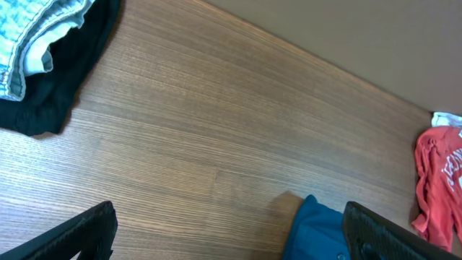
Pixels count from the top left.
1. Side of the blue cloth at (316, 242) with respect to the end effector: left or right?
right
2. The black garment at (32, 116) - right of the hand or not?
no
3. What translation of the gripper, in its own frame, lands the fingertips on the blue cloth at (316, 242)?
right 5.1 inches, down 9.4 inches, forward 6.9 inches
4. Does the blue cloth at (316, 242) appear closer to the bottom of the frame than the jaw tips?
yes
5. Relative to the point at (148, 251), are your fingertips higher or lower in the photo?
higher
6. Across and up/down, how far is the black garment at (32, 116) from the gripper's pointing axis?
left 8.9 inches, down 1.2 inches
